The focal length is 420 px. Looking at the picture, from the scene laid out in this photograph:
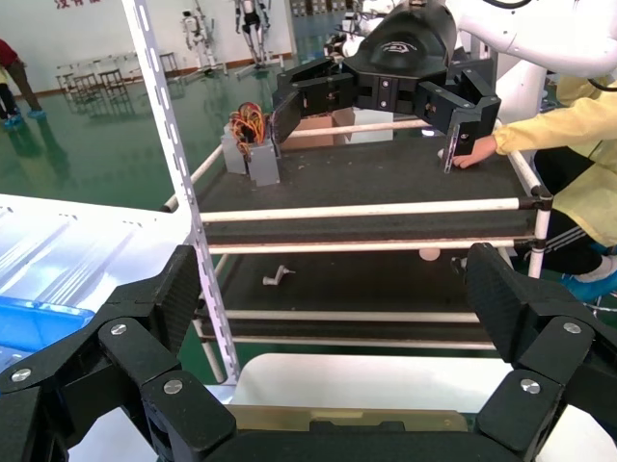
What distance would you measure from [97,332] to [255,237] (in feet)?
3.850

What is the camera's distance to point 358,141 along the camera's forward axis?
2071 millimetres

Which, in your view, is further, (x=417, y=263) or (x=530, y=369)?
(x=417, y=263)

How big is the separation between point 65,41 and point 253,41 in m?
2.526

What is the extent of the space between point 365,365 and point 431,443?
0.767 m

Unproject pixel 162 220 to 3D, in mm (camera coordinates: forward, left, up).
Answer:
(688, 240, 17)

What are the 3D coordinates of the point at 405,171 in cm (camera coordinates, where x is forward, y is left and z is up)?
(152.2, -35.0, 21.4)

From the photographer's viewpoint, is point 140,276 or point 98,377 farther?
point 140,276

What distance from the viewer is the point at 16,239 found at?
656mm

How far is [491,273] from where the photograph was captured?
137 millimetres

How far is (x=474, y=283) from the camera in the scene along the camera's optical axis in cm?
15.0

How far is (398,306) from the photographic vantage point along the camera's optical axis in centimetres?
149.4

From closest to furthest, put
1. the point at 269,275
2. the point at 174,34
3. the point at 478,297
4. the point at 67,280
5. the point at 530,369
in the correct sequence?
the point at 530,369 < the point at 478,297 < the point at 67,280 < the point at 269,275 < the point at 174,34

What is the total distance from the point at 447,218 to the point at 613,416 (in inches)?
46.10

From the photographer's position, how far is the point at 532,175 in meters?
1.271

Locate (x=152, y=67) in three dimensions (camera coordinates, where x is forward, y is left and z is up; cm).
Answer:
(57.1, 21.2, 22.3)

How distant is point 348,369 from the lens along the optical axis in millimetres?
789

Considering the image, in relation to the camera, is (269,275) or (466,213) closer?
(466,213)

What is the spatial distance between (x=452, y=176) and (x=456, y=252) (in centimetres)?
44.0

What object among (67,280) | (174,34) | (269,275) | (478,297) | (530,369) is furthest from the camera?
(174,34)

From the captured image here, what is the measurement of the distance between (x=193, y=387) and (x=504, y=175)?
149.0 centimetres

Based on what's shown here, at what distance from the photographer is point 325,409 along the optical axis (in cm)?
67.5

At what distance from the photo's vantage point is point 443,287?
1583 millimetres
